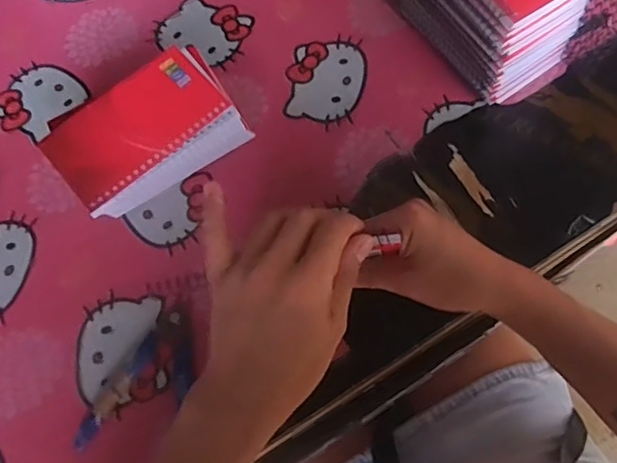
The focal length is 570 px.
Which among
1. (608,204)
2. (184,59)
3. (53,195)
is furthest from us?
(53,195)

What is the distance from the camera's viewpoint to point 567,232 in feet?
1.436

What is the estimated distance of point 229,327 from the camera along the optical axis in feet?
1.147

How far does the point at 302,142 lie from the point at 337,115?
40mm

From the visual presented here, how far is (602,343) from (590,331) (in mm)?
11

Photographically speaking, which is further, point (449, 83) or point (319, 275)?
point (449, 83)

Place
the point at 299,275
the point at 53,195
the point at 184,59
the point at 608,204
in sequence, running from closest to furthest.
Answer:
1. the point at 299,275
2. the point at 608,204
3. the point at 184,59
4. the point at 53,195

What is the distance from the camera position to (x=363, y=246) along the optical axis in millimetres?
368

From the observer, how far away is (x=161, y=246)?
0.496 meters

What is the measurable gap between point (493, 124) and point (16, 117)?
0.430 metres

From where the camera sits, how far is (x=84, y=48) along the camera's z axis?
0.576m

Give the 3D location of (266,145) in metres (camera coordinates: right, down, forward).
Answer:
(-0.033, -0.076, 0.507)

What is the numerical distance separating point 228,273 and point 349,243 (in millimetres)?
75

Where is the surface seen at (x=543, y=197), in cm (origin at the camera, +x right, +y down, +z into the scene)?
(19.5, -2.8, 44.9)

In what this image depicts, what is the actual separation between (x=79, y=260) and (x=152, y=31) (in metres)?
0.228

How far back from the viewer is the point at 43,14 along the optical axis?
597 mm

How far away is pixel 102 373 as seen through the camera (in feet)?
1.546

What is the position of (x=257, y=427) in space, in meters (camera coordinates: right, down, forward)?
(-0.026, 0.110, 0.341)

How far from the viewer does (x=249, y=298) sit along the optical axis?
0.345 metres

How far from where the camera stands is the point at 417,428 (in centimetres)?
56.7

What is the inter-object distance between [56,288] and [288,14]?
1.031 feet

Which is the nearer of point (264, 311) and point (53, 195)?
point (264, 311)
